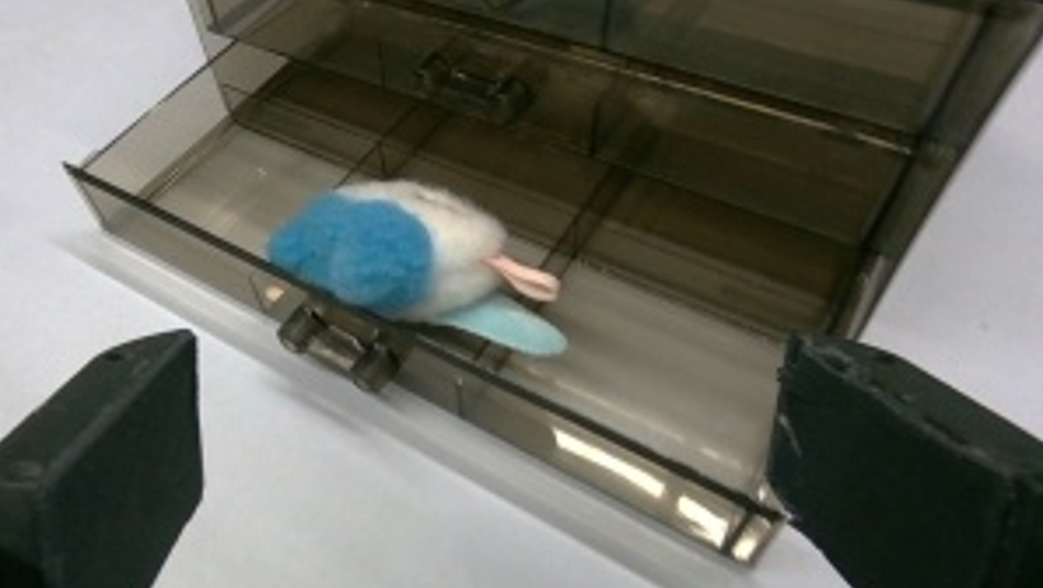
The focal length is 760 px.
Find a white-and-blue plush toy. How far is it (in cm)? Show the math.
Position in the image: (390, 246)
Endpoints: (290, 221), (554, 289)
Apparent size = √((554 − 290)² + (289 − 221)²) = 273 px
Physical size ≈ 7.2 cm
Depth = focal length × physical size ÷ apparent size = 760 × 7.2 ÷ 273 = 20.0 cm
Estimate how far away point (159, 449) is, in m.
0.084
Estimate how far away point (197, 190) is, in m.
0.274
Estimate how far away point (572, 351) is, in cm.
21.7
